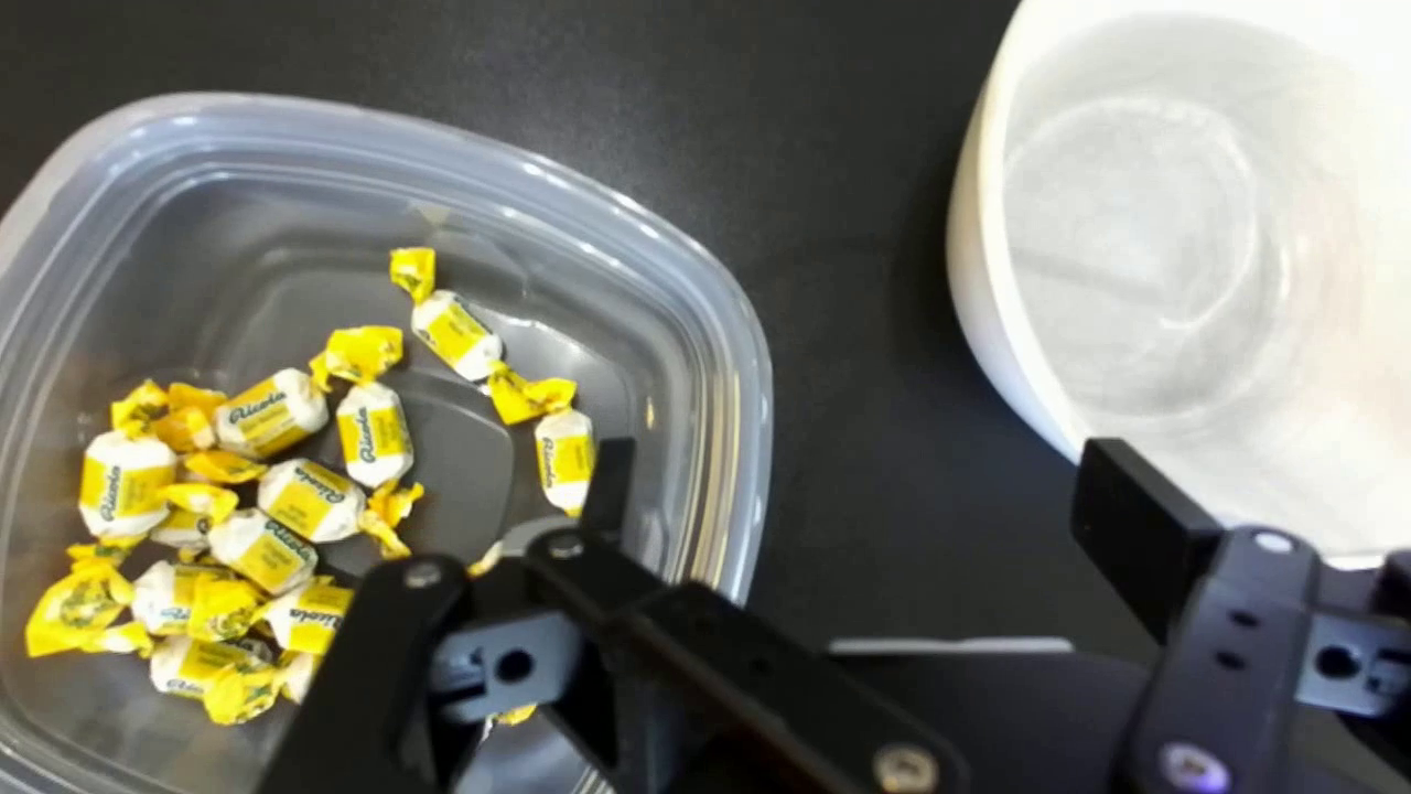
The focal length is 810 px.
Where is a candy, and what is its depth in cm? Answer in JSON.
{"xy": [271, 547], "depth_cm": 20.9}
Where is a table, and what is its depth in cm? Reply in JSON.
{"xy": [859, 220], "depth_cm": 24.7}
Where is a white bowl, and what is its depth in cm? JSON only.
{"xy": [1145, 220], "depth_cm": 24.9}
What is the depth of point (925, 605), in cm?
24.1
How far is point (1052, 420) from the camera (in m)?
0.182
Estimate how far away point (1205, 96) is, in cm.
24.4
